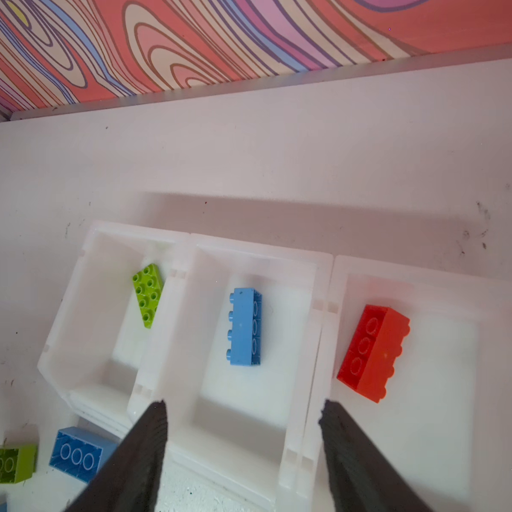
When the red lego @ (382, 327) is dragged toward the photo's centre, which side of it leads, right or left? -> left
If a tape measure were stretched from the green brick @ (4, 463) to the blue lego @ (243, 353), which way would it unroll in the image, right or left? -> right
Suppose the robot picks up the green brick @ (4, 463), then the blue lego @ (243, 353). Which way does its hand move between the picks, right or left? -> right
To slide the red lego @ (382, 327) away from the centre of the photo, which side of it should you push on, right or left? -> left
